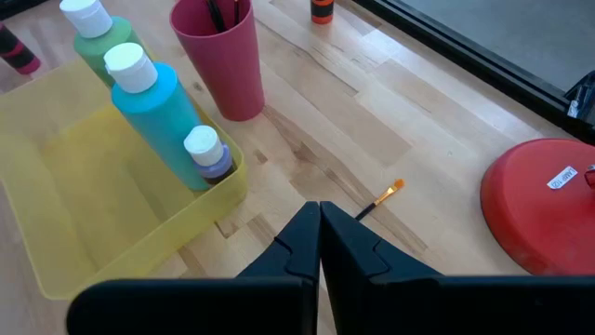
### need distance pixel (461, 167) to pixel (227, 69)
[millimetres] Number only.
261

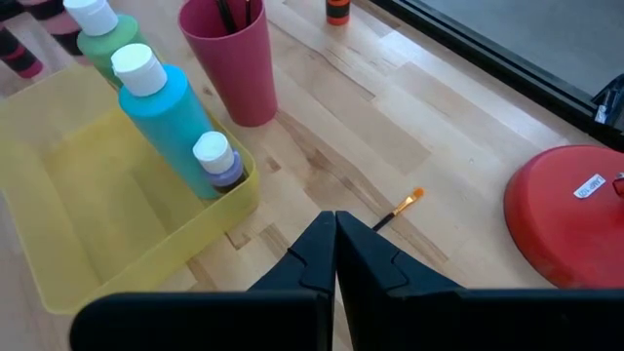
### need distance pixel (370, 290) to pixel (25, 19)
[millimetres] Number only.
706

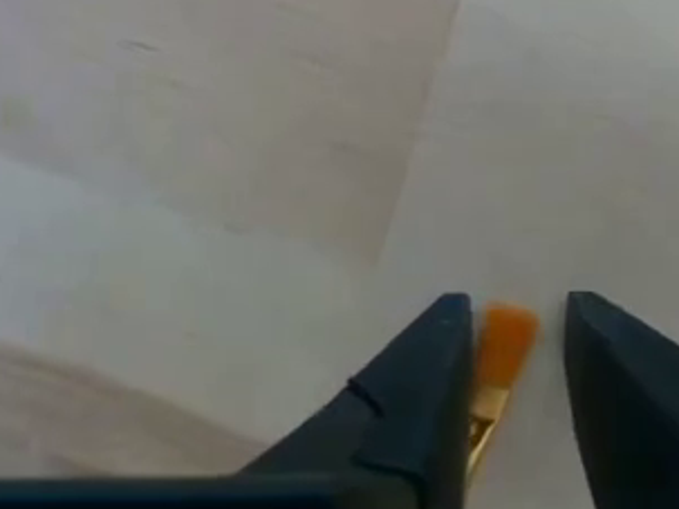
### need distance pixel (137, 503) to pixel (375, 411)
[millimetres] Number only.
36

